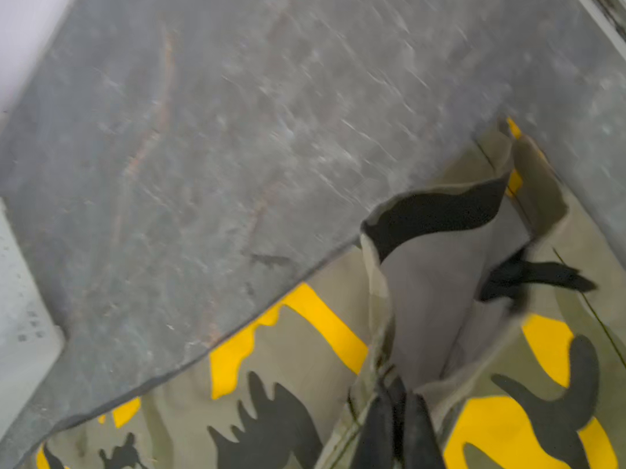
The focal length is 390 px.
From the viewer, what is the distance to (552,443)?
0.179 metres

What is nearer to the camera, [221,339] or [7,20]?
[221,339]

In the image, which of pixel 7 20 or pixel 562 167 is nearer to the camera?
pixel 562 167

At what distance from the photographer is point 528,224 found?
17.0 centimetres

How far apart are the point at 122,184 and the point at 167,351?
0.136m

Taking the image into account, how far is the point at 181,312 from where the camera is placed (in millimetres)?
341

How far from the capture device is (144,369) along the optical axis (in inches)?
14.98

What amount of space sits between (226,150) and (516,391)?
0.233 meters

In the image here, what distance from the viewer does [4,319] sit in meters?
0.416

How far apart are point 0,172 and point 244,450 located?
1.284 feet

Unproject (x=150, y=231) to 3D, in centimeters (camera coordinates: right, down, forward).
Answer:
(-12.7, -0.4, 35.2)

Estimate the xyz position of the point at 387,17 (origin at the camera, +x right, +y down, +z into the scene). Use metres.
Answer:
(0.042, -0.115, 0.206)

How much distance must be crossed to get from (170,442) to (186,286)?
4.95 inches

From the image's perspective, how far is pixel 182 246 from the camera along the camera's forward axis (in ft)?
1.088

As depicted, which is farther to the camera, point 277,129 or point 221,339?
point 221,339

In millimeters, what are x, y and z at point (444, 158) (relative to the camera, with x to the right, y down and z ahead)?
(71, -38, 198)

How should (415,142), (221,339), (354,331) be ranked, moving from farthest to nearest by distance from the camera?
(221,339) → (354,331) → (415,142)

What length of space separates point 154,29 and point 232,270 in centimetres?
18.6

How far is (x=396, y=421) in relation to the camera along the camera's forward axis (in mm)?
91

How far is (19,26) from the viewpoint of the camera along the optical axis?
430mm

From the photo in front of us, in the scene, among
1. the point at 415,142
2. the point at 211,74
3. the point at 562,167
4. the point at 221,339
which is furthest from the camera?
the point at 221,339

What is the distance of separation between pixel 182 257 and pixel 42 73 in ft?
0.785

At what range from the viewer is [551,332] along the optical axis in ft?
0.563
